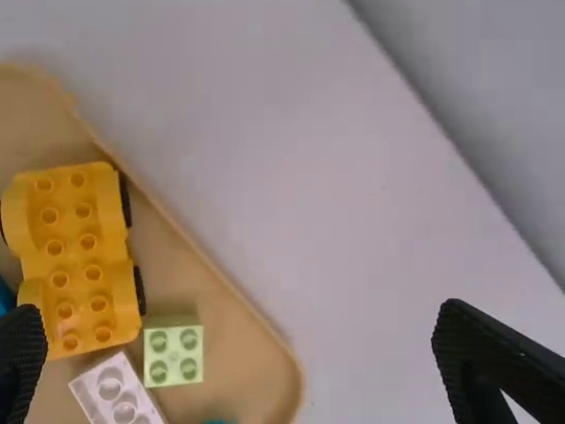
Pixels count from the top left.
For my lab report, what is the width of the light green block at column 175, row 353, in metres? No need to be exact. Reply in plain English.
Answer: Approximately 0.03 meters.
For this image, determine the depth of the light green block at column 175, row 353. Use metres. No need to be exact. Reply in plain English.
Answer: Roughly 0.22 meters from the viewpoint.
